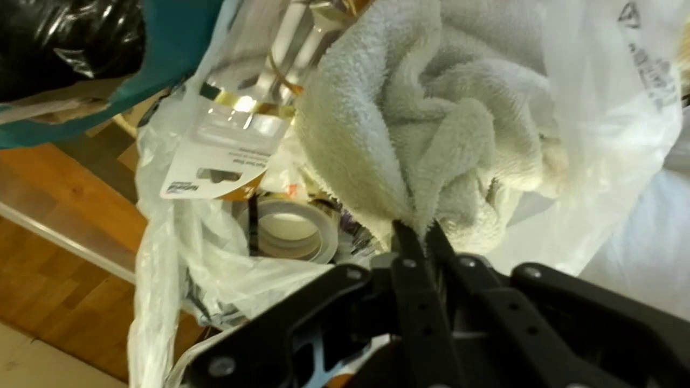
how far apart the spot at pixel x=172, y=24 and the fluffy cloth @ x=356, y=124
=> 3.9 in
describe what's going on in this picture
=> A black gripper is at a pale fluffy cloth in an open white plastic bag, which also holds a roll of tape and some clear packaging.
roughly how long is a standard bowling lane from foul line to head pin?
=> About 18 m (60 ft)
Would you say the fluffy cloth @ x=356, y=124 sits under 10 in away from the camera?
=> yes
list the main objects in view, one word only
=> Items
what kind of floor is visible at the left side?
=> It's a brown wood-look floor.
